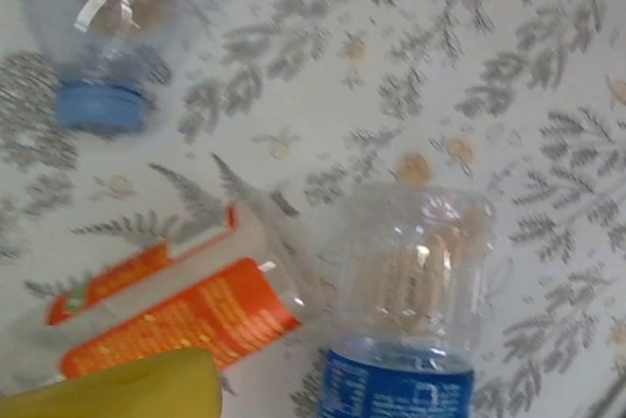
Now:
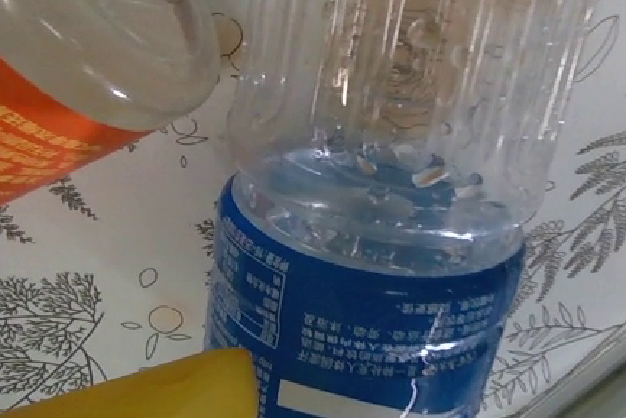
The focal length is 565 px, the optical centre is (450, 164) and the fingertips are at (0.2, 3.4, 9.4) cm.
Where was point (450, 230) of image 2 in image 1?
[436, 349]
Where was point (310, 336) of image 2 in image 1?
[376, 405]
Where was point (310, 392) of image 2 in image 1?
out of view
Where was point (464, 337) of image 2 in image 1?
[448, 407]
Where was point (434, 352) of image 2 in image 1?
[434, 413]
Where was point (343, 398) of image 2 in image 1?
out of view
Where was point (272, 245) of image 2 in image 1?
[358, 364]
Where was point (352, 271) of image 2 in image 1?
[394, 371]
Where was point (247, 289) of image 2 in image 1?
[346, 389]
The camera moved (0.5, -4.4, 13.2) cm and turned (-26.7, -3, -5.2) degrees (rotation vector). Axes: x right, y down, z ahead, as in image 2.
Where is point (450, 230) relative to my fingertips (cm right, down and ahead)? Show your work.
Same point in image 1: (436, 349)
Lens distortion: small
Corrected for the turn = (436, 349) rotated by (26.7, 3, 5.2) degrees = (462, 79)
Parallax in y = 79 - 230 = -151 px
Pixels from centre = 79 - 164 = -85 px
Depth = (focal length * move down - pixels from centre * move ahead) / parallax = (565 * (-4.4) - (-85) * 13.2) / (-151) = (-2486 - (-1122)) / (-151) = -1364 / (-151) = 9.0 cm
Right of the camera = (x - centre x) * depth / focal length = (450 - 450) * 9.0 / 565 = 0.0 cm
Down from the camera = (y - centre y) * depth / focal length = (230 - 164) * 9.0 / 565 = 1.1 cm
Offset = (right, down, depth) - fingertips = (0.0, 1.1, 9.0) - (0.2, 3.4, 9.4) = (-0.2, -2.3, -0.4) cm
If I closed now, would that point be between the fingertips? no
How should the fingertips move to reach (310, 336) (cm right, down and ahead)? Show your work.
Same point in image 1: (376, 405)
Lens distortion: small
Corrected for the turn = (376, 405) rotated by (26.7, 3, 5.2) degrees = (403, 123)
Parallax in y = 123 - 336 = -213 px
Pixels from centre = 123 - 164 = -41 px
Depth = (focal length * move down - pixels from centre * move ahead) / parallax = (565 * (-4.4) - (-41) * 13.2) / (-213) = (-2486 - (-541.2)) / (-213) = -1944.8 / (-213) = 9.1 cm
Right of the camera = (x - centre x) * depth / focal length = (310 - 450) * 9.1 / 565 = -2.3 cm
Down from the camera = (y - centre y) * depth / focal length = (336 - 164) * 9.1 / 565 = 2.8 cm
Offset = (right, down, depth) - fingertips = (-2.3, 2.8, 9.1) - (0.2, 3.4, 9.4) = (-2.5, -0.6, -0.3) cm
If I closed now, would that point be between the fingertips? maybe
